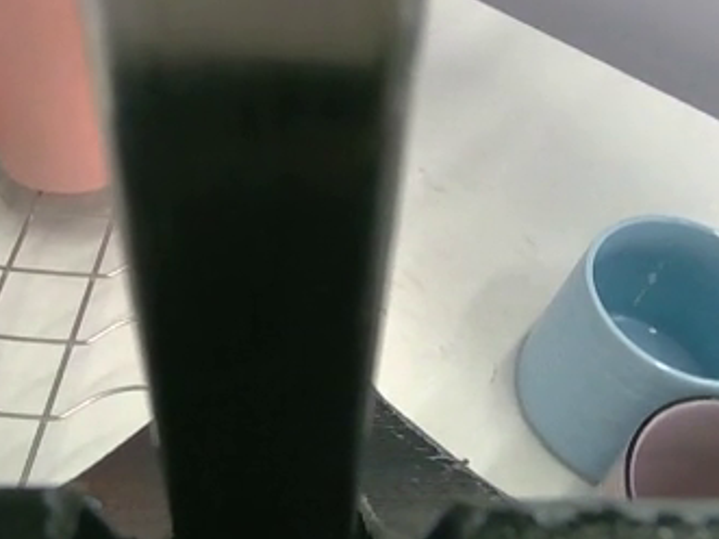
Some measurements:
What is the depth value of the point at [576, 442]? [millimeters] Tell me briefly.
Relative to the camera, the point at [576, 442] sits at a depth of 395 mm.
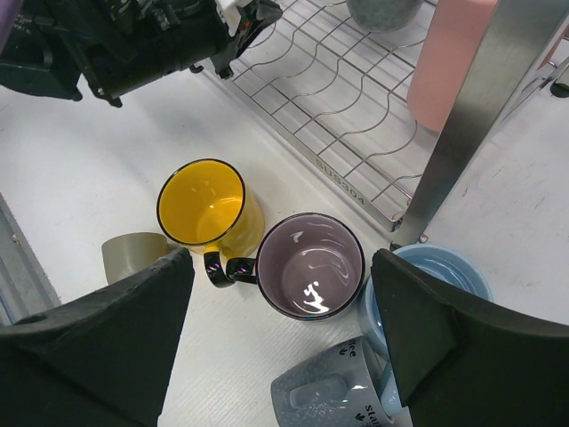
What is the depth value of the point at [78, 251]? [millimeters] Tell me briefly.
Relative to the camera, the point at [78, 251] sits at a depth of 429 mm.
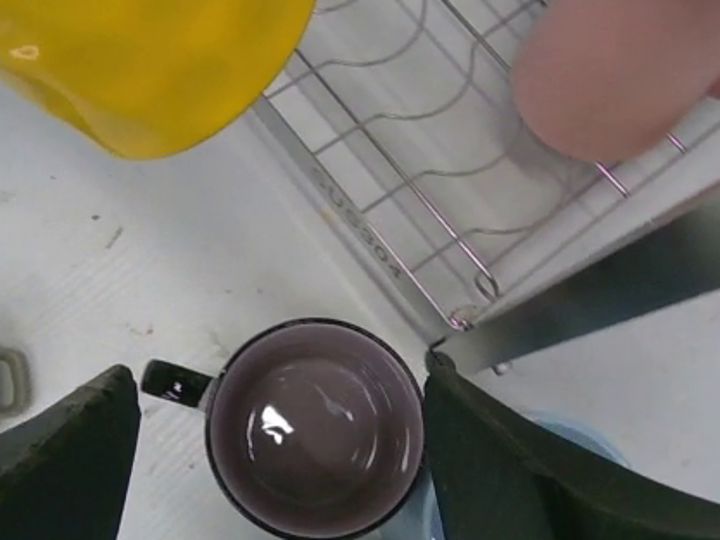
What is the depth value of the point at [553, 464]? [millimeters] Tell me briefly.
Relative to the camera, the point at [553, 464] sits at a depth of 92 mm.
